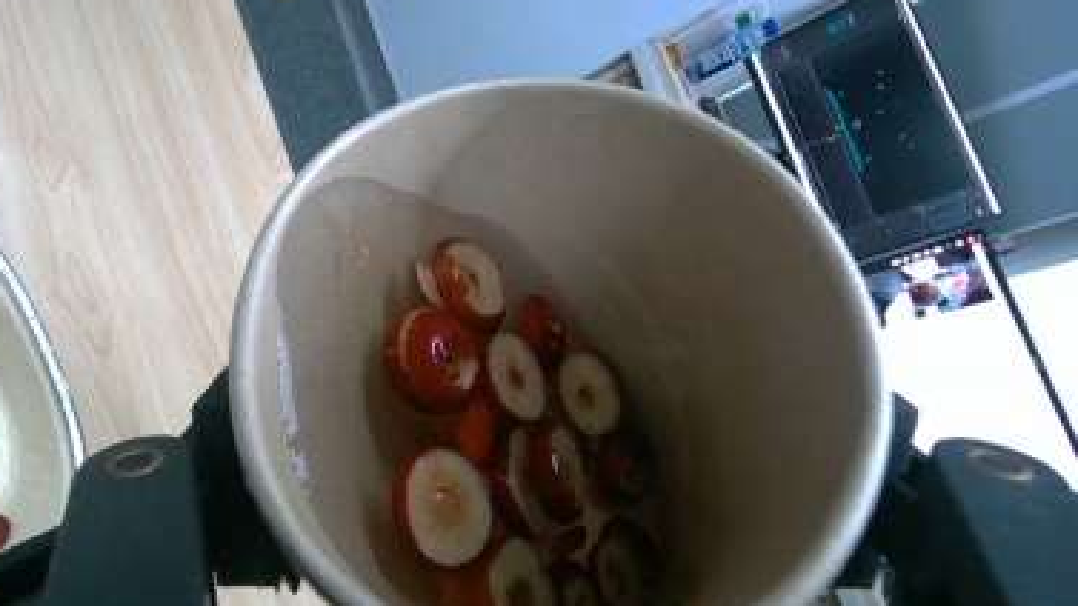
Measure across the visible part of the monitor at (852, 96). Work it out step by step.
Real size ≈ 59.6 cm
Opposite edges: (817, 14), (917, 242)
Size in the image = √((917 - 817)² + (242 - 14)²) = 249 px
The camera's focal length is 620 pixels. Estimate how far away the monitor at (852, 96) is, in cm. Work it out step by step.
Distance = focal length · real size / size in the image = 620 · 59.6 / 249 = 148.4 cm
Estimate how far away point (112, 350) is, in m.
0.346
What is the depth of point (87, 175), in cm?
36.8
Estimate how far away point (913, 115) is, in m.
1.422
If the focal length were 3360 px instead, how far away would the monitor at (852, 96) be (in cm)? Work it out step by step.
Distance = focal length · real size / size in the image = 3360 · 59.6 / 249 = 804.2 cm
